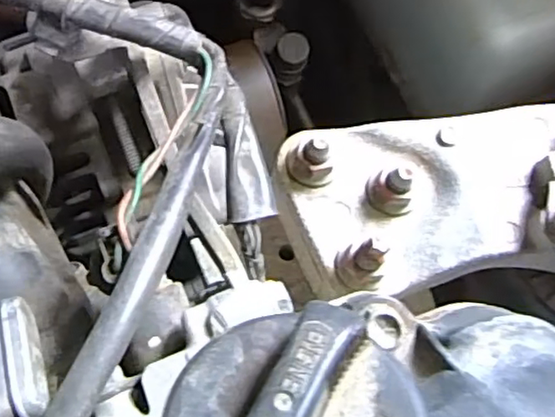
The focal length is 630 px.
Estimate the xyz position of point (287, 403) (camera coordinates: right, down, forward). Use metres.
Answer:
(0.002, 0.031, 0.100)

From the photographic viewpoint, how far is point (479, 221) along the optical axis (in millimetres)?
225

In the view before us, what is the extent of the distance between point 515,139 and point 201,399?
0.539 ft

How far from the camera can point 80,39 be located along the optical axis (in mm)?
192

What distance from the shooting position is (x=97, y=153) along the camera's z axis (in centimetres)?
26.0

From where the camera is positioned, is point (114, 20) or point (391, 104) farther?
point (391, 104)

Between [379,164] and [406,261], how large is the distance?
0.037 metres

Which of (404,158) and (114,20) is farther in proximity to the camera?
(404,158)

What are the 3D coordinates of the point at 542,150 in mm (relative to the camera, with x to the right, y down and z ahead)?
(91, -19, 231)

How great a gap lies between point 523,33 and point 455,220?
4.97 inches

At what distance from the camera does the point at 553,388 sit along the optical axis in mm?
150

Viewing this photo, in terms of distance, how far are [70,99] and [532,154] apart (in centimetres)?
17.7

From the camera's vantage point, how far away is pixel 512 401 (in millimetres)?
147

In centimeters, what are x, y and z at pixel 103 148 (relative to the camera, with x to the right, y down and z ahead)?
(-7.2, -2.5, 26.0)

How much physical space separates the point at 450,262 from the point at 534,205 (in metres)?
0.034

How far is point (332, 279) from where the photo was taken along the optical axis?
0.225 meters

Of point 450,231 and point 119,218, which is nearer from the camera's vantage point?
point 119,218

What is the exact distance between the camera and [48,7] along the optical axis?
0.591 feet

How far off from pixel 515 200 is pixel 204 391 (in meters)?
0.149

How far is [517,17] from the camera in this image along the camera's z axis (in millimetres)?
306

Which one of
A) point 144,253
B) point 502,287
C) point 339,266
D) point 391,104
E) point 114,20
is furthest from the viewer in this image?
point 391,104

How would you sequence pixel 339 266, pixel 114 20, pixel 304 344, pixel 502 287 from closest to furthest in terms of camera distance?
pixel 304 344 → pixel 114 20 → pixel 339 266 → pixel 502 287

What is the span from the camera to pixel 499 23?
30.5 cm
